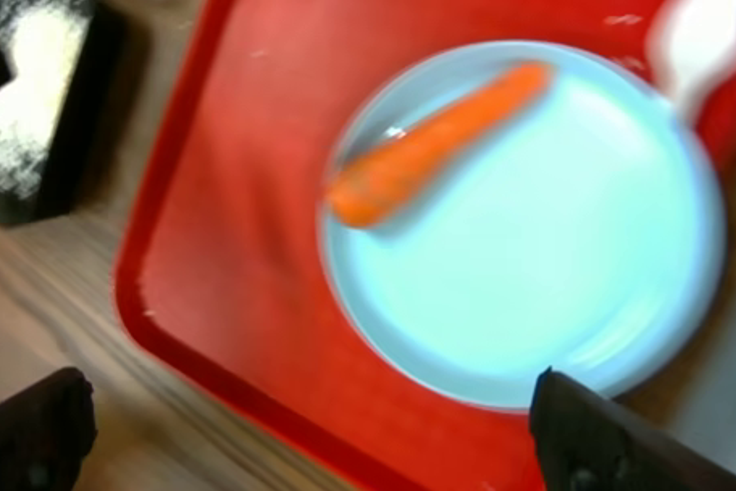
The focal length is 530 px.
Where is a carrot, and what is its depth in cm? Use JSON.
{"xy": [434, 139], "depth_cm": 27.9}
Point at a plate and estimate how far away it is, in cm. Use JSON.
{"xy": [557, 268], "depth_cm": 27.7}
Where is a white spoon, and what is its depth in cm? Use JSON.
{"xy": [710, 25], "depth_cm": 25.0}
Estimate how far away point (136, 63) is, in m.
0.377
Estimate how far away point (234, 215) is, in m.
0.346
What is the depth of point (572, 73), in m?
0.266
